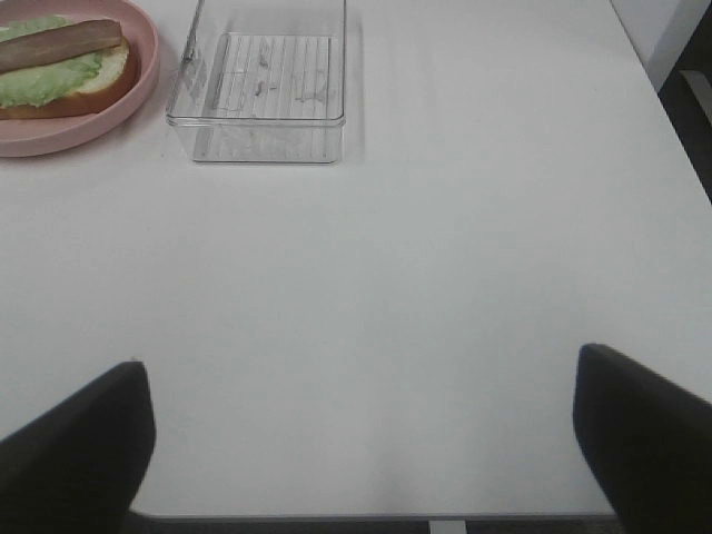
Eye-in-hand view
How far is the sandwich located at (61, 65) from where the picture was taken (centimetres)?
47.0
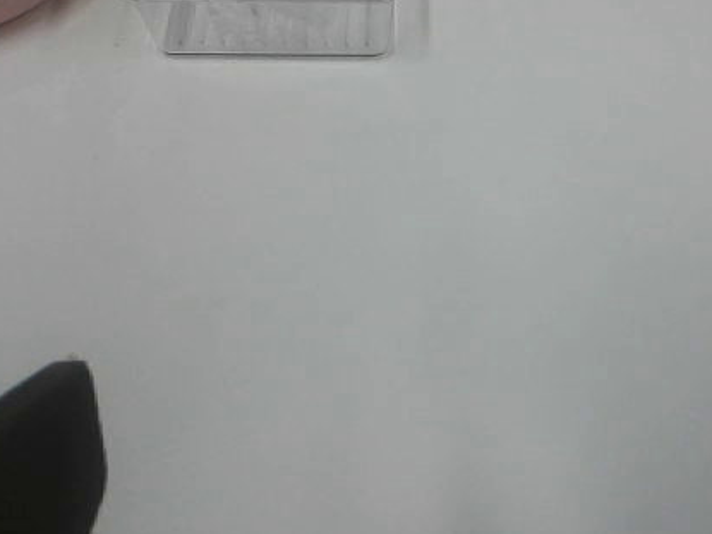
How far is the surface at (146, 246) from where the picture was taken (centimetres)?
39.0
